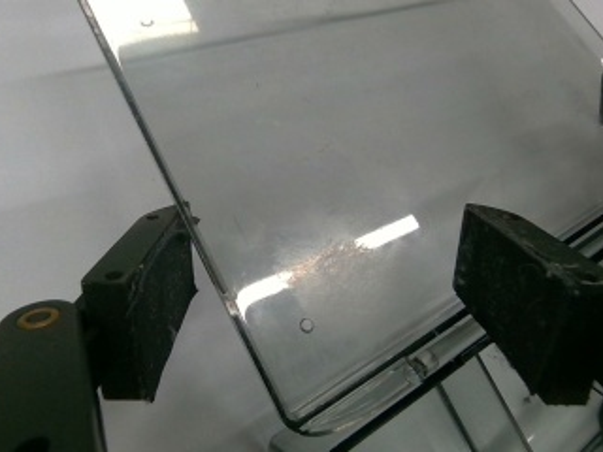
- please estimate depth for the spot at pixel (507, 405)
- 5.6 inches
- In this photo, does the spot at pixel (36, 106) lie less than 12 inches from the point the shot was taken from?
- yes
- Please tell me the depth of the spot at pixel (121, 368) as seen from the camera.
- 2.6 inches
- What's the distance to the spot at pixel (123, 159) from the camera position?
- 5.1 inches
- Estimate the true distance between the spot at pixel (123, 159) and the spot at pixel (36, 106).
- 1.2 inches
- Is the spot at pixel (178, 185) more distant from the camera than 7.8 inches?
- no
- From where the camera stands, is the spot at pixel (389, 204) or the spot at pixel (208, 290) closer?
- the spot at pixel (208, 290)
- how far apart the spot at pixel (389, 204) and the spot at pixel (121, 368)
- 4.4 inches
